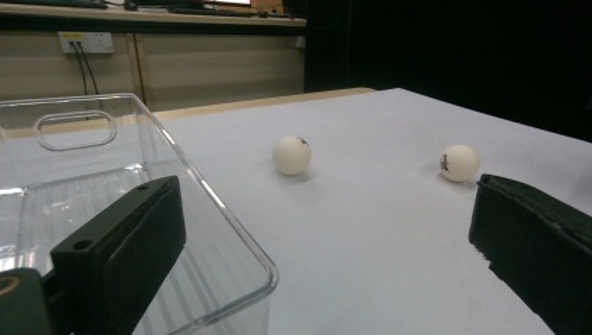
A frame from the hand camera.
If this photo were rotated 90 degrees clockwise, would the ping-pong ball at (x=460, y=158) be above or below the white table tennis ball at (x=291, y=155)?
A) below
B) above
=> A
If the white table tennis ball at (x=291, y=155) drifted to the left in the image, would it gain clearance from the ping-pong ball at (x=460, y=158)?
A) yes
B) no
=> A
